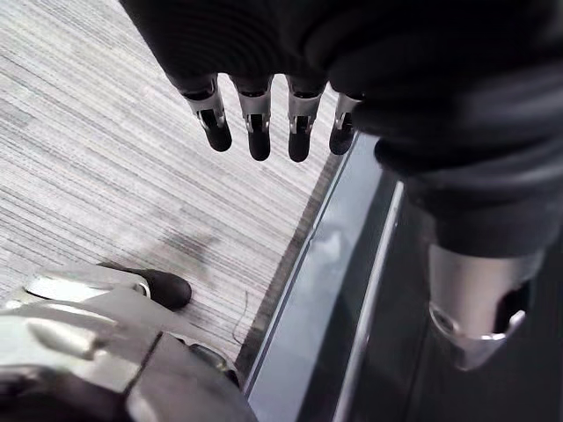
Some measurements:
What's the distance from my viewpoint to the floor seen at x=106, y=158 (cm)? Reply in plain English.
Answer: Roughly 55.8 centimetres from the viewpoint.
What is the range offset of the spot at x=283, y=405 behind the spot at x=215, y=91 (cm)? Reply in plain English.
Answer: Approximately 32.9 centimetres.
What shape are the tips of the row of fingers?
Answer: Rounded and elongated
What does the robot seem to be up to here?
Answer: It seems to be holding its open hand near a dark, shiny surface, but no clear task is visible.
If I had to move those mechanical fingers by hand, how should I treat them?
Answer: Gently, without forcing the joints
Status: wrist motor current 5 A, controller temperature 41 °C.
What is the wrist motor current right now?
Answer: 5 A
